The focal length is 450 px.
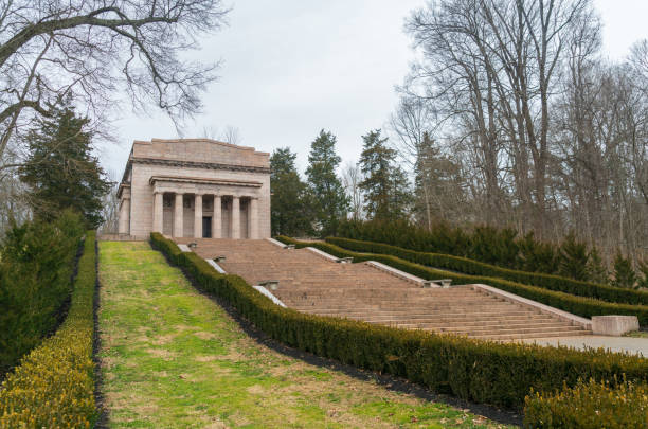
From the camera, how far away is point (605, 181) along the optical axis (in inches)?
890

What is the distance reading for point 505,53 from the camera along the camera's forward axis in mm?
20953

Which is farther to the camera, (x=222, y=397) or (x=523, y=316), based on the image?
(x=523, y=316)

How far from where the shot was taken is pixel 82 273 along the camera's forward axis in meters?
16.5

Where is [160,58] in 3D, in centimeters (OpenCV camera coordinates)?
(-418, -397, 1141)

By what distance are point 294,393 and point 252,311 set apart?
504 cm

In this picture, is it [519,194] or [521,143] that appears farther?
[519,194]

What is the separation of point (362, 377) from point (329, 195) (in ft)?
146

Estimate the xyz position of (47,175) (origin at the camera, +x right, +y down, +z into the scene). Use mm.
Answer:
(-22104, -3128, 35688)

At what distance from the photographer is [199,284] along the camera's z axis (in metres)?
16.6

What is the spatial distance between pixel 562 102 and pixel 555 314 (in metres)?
17.9

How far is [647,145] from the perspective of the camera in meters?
25.2

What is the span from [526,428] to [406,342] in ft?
10.3

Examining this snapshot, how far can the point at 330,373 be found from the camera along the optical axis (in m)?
8.00

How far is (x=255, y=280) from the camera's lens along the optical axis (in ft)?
55.4

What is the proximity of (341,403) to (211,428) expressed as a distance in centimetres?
184

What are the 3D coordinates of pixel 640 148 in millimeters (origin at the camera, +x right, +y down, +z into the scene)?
(18571, -3857, 26266)

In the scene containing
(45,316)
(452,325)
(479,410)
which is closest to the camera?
(479,410)

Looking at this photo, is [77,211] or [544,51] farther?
[77,211]

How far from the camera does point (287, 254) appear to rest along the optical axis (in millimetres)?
25375

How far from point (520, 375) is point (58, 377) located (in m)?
5.65

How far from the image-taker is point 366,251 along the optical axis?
27.8 metres

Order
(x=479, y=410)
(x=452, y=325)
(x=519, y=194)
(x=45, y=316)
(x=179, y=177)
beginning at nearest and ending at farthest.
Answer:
(x=479, y=410) < (x=45, y=316) < (x=452, y=325) < (x=519, y=194) < (x=179, y=177)
